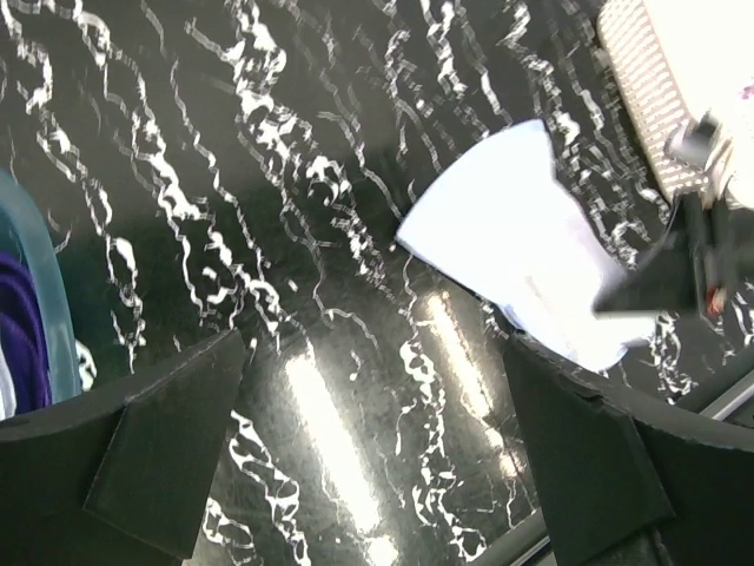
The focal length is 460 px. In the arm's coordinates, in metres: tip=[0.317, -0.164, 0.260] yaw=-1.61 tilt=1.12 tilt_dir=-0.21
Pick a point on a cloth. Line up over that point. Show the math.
Cloth: at (496, 224)
Where the gripper would land: (269, 373)
Gap right in the picture ≈ 0.216 m
Gap up in the picture ≈ 0.155 m
Picture right, in the arm's axes = (cos(yaw), sin(yaw)) = (cos(-1.61), sin(-1.61)) = (-0.039, -0.999)
Picture up, in the arm's axes = (-sin(yaw), cos(yaw)) = (0.999, -0.039)
Move = gap right * picture right + gap up * picture up = 0.216 * (-0.039, -0.999) + 0.155 * (0.999, -0.039) = (0.146, -0.222) m
Goal = tip + move = (0.317, -0.164) + (0.146, -0.222) = (0.463, -0.386) m
Distance to move = sqrt(0.146^2 + (-0.222)^2) = 0.266 m
Already lined up (within 0.02 m)? 0.266 >= 0.02, so no
